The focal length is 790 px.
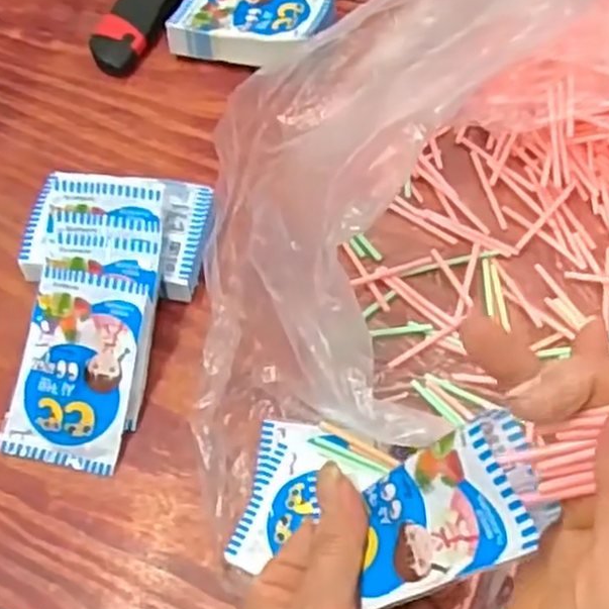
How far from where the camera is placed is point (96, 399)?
0.423 m

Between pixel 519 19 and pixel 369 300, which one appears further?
pixel 369 300

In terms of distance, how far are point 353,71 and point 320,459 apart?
0.688 feet

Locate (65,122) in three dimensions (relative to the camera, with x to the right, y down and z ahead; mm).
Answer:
(-165, -126, 545)

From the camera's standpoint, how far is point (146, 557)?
1.294ft

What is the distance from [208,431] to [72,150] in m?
0.240

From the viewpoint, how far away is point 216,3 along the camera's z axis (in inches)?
22.63

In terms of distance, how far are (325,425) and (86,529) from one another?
13.5cm

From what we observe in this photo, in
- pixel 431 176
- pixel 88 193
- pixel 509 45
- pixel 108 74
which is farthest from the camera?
pixel 108 74

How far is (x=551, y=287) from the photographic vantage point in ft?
1.518

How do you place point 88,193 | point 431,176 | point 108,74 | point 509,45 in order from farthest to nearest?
point 108,74 > point 431,176 > point 88,193 > point 509,45

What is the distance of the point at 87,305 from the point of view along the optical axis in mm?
425

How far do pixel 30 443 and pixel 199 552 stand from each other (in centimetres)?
10.9

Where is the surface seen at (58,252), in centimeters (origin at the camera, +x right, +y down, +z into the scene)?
(-13.9, -2.9, 44.4)

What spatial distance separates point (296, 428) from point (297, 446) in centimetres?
1.1

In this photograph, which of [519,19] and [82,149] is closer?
[519,19]

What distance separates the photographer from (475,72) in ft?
1.266

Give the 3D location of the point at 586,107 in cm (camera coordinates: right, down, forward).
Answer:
(17.0, -11.9, 48.7)

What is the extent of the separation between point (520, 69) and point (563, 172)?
7.0 centimetres

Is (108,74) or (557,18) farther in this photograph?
(108,74)

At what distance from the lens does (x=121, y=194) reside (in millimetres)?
457

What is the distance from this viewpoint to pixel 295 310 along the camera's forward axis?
0.385 meters

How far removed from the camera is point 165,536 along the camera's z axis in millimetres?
401
